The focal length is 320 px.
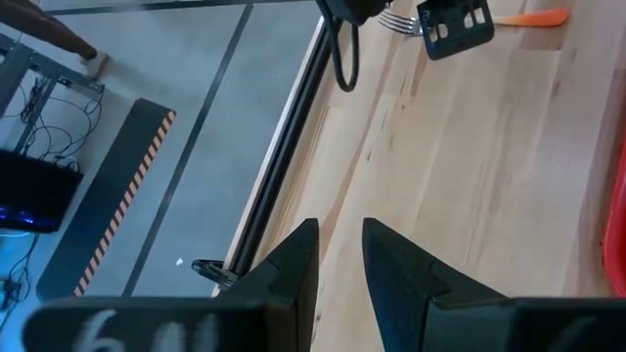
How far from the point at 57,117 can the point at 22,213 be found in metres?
0.998

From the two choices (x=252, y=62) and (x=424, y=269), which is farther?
(x=252, y=62)

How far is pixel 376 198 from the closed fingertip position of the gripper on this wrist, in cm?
27.1

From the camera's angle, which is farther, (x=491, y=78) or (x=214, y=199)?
(x=214, y=199)

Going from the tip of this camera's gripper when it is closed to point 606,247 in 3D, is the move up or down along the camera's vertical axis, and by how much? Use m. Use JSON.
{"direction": "down", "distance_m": 0.037}

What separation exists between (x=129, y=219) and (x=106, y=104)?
1.127m

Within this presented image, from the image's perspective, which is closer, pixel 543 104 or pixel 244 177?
pixel 543 104

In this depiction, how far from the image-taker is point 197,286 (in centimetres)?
159.4

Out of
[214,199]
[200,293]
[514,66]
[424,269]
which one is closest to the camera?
[424,269]

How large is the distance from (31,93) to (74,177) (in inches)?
34.06

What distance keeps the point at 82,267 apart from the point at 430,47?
8.220 ft

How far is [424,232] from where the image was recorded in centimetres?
33.9

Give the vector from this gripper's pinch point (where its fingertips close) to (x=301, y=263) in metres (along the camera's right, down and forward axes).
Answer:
(-0.013, 0.000, -0.037)

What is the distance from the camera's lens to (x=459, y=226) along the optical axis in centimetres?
32.5

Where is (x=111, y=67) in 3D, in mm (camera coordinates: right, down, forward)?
(-1721, -934, 2645)

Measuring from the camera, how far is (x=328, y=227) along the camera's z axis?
39.0cm

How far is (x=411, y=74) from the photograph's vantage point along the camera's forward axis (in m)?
0.399

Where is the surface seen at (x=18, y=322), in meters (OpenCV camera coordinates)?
(-2.093, 1.012, 2.217)

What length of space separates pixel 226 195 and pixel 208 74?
85.8 cm

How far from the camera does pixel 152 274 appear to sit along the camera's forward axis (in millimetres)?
1760

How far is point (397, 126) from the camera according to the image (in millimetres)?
387

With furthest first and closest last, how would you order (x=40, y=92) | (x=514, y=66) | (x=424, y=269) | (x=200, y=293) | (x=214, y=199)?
(x=40, y=92)
(x=214, y=199)
(x=200, y=293)
(x=514, y=66)
(x=424, y=269)

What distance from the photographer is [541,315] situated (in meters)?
0.036

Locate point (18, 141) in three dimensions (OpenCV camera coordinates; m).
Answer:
(-2.315, -0.292, 2.444)

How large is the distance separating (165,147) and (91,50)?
1508 millimetres

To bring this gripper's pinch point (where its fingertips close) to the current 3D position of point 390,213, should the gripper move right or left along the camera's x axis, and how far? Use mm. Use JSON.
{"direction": "right", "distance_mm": 76}

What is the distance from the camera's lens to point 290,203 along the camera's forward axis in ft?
1.390
